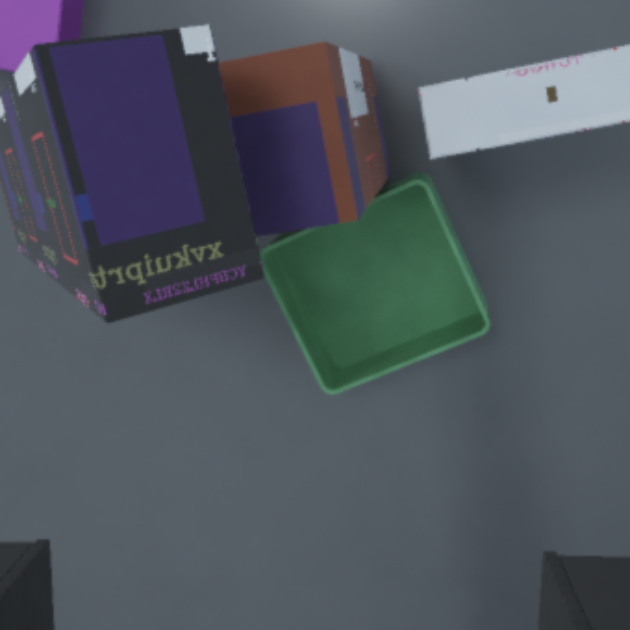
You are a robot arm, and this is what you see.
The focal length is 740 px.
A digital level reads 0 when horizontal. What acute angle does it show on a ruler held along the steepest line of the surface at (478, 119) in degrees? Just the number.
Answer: 0
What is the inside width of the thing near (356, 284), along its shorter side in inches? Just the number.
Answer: 3.0
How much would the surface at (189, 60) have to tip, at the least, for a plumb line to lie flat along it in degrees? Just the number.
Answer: 53
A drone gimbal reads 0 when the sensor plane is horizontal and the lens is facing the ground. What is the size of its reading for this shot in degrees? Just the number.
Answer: 20
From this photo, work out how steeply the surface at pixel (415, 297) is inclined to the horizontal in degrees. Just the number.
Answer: 0
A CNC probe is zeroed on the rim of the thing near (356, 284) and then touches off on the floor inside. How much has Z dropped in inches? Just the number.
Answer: 1.2
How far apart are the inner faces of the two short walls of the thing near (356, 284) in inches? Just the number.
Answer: 3.4
